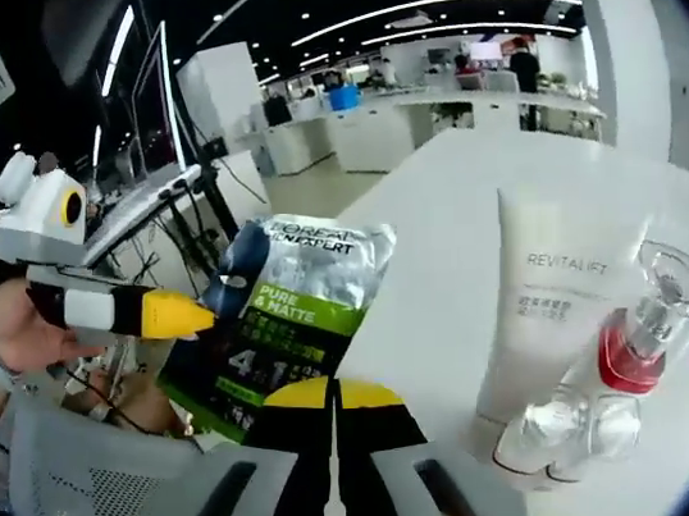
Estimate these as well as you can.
Between the upright white Revitalift tube @ <548, 310> and the green-and-blue sachet @ <288, 323>, the lens is nearest to the upright white Revitalift tube.
Taking depth into account, the upright white Revitalift tube @ <548, 310> and the green-and-blue sachet @ <288, 323> are 5.2 inches apart.
The distance between the camera and the surface at <520, 302> comes out to 3.4 inches.
Of the surface at <267, 270> and the surface at <553, 170>, the lower depth value goes to the surface at <267, 270>.
